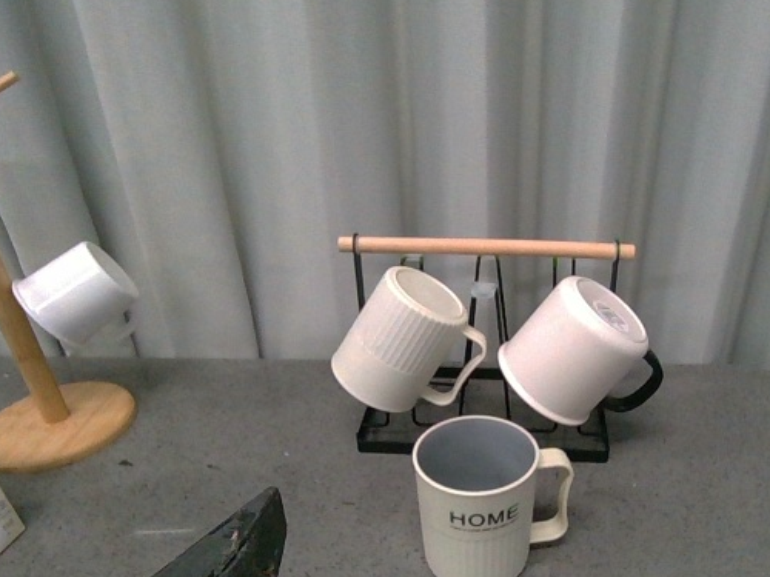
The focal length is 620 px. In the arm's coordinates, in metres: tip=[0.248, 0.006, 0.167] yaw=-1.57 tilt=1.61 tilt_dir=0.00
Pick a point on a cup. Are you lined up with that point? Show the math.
Cup: pixel (476, 462)
Spot straight below the gripper: below the image
Offset right in the image: about -0.015 m
Offset up in the image: about 0.295 m
Image right, in the arm's axes = (cos(yaw), sin(yaw)) = (cos(-1.57), sin(-1.57)) = (0.001, -1.000)
Image up, in the arm's axes = (-sin(yaw), cos(yaw)) = (1.000, 0.001)
Move = offset right * image right + offset up * image up = -0.015 * (0.001, -1.000) + 0.295 * (1.000, 0.001) = (0.295, 0.015) m
New position = tip + move = (0.248, 0.006) + (0.295, 0.015) = (0.543, 0.021) m
Length of the move = sqrt(0.295^2 + 0.015^2) = 0.295 m
Lined up (within 0.02 m)? 0.295 >= 0.02, so no
